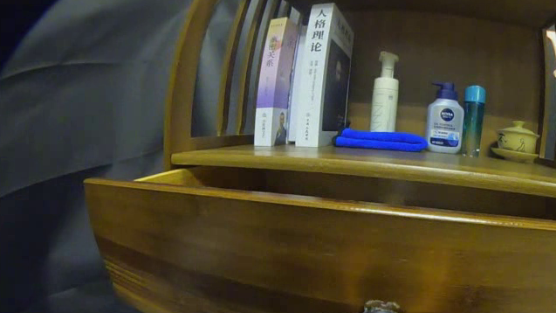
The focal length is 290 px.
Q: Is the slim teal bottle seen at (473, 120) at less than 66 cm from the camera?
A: yes
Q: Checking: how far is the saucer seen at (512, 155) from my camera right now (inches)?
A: 14.4 in
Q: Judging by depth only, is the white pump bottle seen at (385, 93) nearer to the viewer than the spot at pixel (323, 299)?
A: no
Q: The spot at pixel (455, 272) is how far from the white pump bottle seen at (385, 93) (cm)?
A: 40.5 cm
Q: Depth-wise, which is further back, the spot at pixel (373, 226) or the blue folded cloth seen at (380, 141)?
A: the blue folded cloth seen at (380, 141)
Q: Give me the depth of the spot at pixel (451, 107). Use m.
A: 0.401 m
